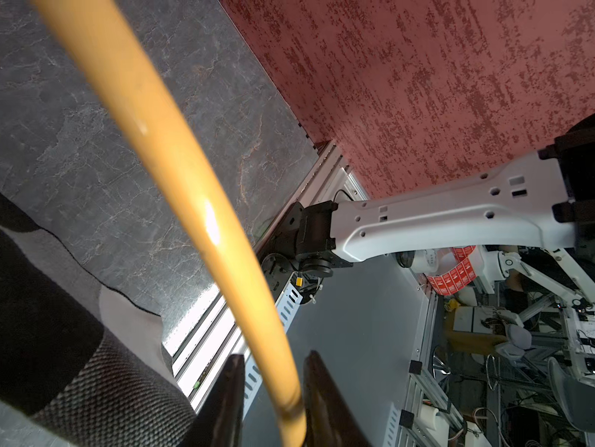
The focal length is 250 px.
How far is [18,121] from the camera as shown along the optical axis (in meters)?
0.237

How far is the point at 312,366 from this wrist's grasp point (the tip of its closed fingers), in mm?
19

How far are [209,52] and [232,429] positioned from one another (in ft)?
1.673

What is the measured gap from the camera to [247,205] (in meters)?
0.420

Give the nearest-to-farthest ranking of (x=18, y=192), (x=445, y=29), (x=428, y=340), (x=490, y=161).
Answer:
(x=18, y=192)
(x=445, y=29)
(x=490, y=161)
(x=428, y=340)

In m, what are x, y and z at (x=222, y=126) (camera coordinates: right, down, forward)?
(-0.130, -0.156, 0.416)

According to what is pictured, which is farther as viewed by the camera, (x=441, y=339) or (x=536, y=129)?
(x=441, y=339)

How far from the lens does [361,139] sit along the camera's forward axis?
59.1 cm

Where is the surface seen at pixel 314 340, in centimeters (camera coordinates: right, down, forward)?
(2.7, 19.7, 45.9)

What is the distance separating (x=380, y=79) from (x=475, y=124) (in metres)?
0.185

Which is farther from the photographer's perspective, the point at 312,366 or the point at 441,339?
the point at 441,339

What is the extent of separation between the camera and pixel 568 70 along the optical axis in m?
0.394

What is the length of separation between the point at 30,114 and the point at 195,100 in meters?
0.206

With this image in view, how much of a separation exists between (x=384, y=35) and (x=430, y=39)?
0.072 m

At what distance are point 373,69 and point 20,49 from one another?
1.706 ft

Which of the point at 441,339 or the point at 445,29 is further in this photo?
the point at 441,339

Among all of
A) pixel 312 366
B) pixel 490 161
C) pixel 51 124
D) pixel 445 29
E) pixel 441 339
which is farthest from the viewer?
pixel 441 339

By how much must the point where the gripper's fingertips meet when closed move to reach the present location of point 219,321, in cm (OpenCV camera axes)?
(-10.3, 8.0, 25.4)

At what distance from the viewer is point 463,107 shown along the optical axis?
473 millimetres

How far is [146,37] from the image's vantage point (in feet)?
1.154

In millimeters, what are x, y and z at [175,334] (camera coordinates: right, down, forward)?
(-157, 132, 306)

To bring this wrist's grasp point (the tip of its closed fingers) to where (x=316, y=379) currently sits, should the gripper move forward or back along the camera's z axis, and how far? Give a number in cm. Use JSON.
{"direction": "back", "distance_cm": 1.7}

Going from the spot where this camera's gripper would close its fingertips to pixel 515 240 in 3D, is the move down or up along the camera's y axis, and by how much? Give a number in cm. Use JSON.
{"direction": "up", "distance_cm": 3.7}

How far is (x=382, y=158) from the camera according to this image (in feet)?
1.964

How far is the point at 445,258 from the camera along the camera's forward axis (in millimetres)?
755

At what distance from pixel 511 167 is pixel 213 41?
0.471 metres

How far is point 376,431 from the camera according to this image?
0.525m
